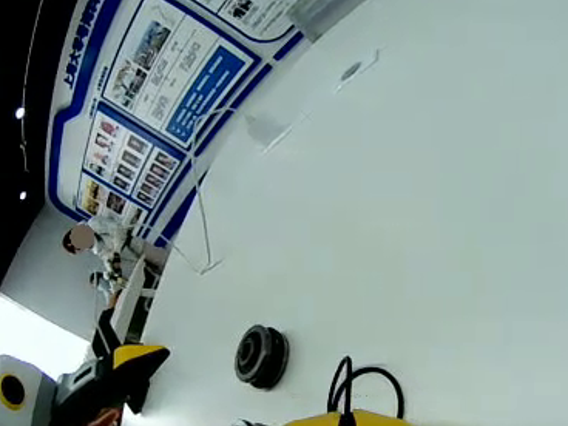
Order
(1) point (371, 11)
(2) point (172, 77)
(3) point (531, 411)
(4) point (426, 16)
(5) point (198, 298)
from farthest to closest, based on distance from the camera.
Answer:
(2) point (172, 77) > (1) point (371, 11) > (5) point (198, 298) > (4) point (426, 16) > (3) point (531, 411)

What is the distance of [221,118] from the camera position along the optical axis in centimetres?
253.6

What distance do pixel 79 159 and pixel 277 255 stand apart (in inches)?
141.23

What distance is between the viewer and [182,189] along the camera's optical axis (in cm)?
317.6

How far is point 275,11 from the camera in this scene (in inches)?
72.31

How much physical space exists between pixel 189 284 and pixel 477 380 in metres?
0.497

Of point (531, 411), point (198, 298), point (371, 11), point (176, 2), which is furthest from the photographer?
point (176, 2)

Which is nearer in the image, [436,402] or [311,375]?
[436,402]

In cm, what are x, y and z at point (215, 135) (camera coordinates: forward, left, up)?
(266.7, 58.8, 65.7)

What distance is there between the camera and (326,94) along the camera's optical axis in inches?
17.81

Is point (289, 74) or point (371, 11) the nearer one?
point (371, 11)

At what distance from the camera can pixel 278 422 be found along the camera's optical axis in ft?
0.561

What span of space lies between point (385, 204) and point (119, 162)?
3342 millimetres

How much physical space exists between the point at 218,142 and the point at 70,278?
278.4 cm

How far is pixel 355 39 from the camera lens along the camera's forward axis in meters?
0.542

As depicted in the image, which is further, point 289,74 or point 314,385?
point 289,74

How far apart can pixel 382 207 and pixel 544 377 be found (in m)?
0.143

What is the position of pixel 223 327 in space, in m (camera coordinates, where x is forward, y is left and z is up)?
(0.313, 0.065, -0.113)

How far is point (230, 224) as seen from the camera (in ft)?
1.600

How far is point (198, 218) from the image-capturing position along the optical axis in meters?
0.753

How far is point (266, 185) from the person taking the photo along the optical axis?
0.435 metres

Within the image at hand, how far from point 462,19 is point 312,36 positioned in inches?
29.75

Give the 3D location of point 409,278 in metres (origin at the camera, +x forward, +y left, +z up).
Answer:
(0.150, -0.062, -0.032)
